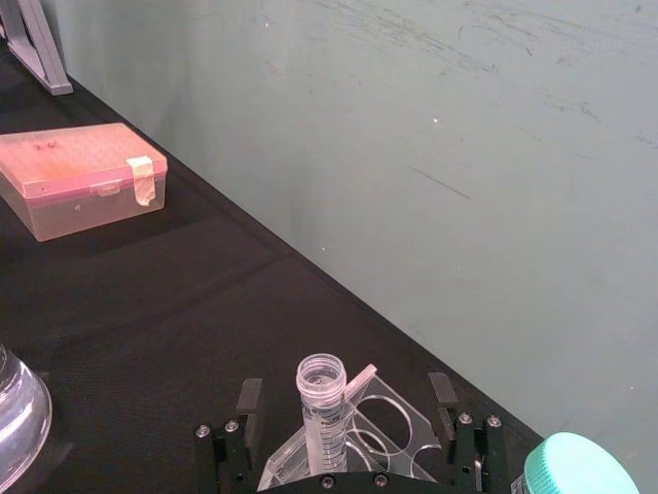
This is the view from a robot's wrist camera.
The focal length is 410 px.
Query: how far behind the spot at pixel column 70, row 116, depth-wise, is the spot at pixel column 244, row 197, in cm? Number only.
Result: 50.7
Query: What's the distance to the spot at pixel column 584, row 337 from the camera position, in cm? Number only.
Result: 60.3
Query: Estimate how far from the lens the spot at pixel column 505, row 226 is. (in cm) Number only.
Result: 61.8
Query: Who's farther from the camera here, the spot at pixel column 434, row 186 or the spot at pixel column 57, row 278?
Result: spot at pixel column 434, row 186
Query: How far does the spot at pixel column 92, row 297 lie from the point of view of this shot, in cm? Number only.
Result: 30.0
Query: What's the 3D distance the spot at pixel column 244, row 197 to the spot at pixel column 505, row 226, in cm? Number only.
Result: 61.4
